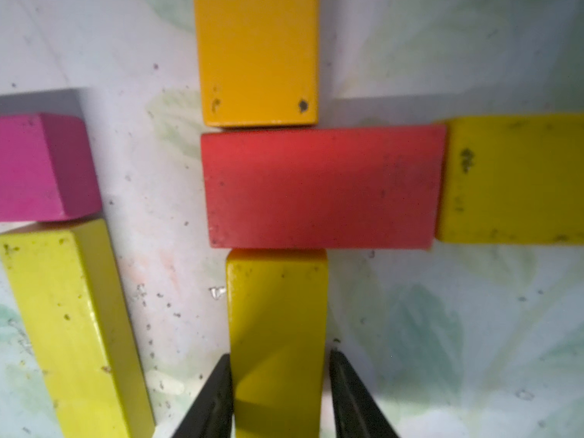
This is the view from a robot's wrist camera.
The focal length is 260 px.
approach-axis distance from the jaw tips to the orange-yellow bar (cm) ... 0.8
finger-to-red block near (x=321, y=187) gap (cm) ... 6.4
hand lateral shift for the orange-yellow bar (cm; count right as positive) ... -0.8
planar TCP move to the yellow block near (x=276, y=316) (cm; positive means right and up) ... (-0.4, 2.9)
